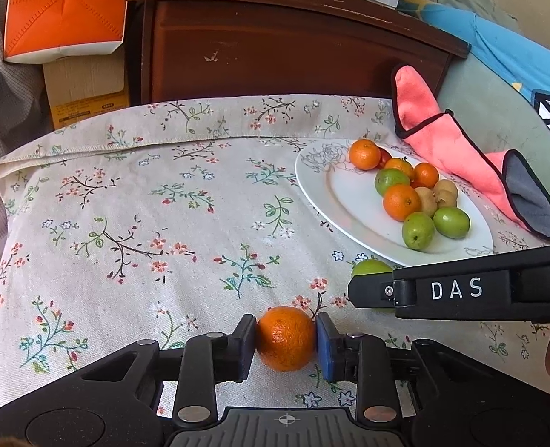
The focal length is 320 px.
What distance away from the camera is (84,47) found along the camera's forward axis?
29.7cm

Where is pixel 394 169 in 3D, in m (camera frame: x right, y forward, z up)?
(0.108, 0.273, 0.050)

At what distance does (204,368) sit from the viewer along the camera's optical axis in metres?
0.079

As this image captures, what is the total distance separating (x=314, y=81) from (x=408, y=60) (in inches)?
6.16

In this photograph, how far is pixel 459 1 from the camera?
52.9 centimetres

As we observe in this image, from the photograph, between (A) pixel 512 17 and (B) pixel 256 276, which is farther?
(A) pixel 512 17

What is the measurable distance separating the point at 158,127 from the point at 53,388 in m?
0.278

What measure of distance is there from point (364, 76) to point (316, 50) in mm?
86

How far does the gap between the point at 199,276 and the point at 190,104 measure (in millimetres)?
197

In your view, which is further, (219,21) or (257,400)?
(219,21)

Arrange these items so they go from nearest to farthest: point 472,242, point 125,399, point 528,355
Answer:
point 125,399 → point 528,355 → point 472,242

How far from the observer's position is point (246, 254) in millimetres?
210

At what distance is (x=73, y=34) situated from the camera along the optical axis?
27.8 cm

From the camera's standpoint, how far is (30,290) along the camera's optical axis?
0.509 ft

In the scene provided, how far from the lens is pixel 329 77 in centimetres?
37.2

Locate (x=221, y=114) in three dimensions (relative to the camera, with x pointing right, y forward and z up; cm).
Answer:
(-5.6, 31.4, 11.3)

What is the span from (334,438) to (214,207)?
20.3cm

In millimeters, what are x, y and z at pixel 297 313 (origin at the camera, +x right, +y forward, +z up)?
(10, 139, -40)

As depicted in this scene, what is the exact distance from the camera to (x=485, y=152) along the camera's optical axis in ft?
1.335

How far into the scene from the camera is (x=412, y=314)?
0.341ft

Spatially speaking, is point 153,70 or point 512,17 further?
point 512,17

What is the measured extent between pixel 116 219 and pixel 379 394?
0.679ft

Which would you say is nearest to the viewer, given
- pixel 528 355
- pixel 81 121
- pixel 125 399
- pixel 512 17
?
pixel 125 399
